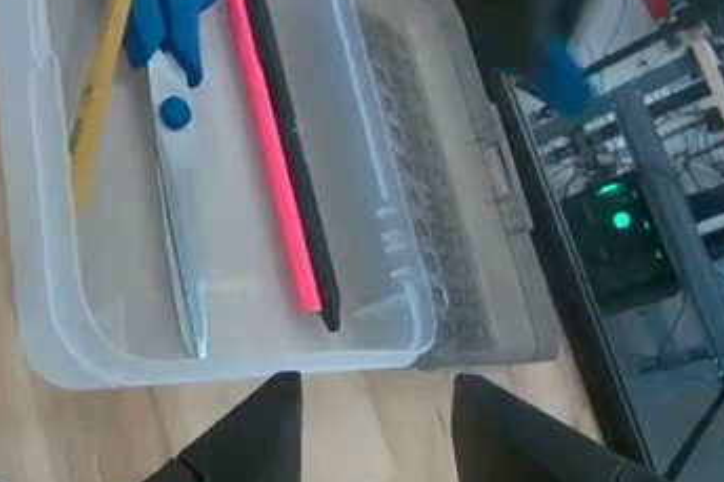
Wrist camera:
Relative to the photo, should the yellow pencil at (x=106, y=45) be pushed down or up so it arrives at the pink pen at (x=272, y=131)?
down
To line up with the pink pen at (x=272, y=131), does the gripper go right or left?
left
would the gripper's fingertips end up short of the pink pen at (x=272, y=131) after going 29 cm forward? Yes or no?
no
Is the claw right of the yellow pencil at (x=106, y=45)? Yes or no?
yes
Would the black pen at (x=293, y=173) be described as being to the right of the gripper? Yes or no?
no
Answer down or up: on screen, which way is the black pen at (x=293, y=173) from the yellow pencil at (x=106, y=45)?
down
